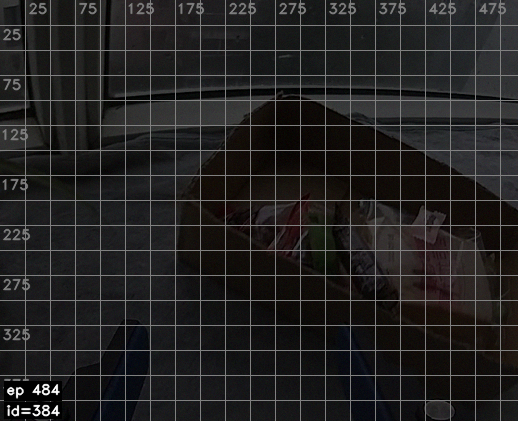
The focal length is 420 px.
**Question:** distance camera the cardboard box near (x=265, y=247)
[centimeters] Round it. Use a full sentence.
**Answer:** The cardboard box near (x=265, y=247) lies at roughly 23 cm from the camera.

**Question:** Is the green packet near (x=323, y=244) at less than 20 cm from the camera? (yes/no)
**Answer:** no

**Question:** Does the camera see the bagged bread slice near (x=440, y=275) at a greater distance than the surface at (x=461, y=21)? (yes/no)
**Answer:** no

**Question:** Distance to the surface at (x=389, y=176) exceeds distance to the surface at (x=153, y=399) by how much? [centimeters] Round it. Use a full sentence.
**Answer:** The camera's distance to the surface at (x=389, y=176) is greater than its distance to the surface at (x=153, y=399) by 14 cm.

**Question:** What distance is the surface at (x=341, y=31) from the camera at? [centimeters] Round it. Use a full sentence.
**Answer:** From the lens, the surface at (x=341, y=31) is about 41 cm away.

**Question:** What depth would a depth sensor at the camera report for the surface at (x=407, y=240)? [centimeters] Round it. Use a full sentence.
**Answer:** The range from the camera to the surface at (x=407, y=240) is 29 cm.

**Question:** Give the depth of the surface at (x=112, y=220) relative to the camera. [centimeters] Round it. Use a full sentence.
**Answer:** Measured from the camera, the surface at (x=112, y=220) is 30 cm away.

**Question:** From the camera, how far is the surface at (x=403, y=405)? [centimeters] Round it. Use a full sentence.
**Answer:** The picture puts the surface at (x=403, y=405) at a depth of 8 cm.

